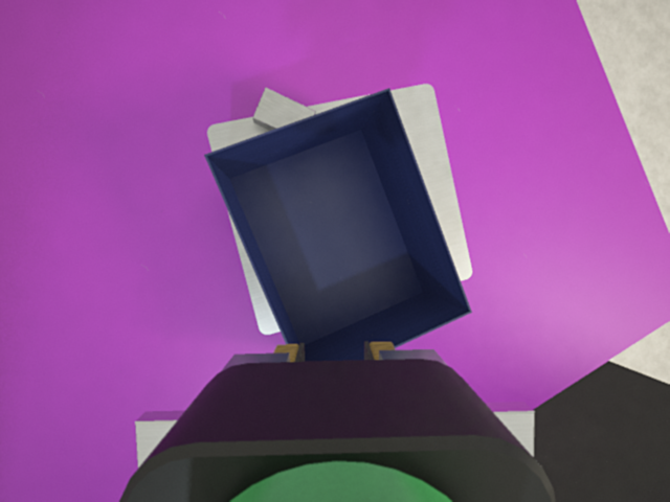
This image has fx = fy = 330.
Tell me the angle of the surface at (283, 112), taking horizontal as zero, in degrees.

0 degrees

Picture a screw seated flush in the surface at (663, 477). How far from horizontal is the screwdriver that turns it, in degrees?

0 degrees

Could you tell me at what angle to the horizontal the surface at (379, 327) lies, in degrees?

90 degrees

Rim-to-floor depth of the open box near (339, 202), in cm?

10.2 cm

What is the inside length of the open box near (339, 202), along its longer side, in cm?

20.2 cm

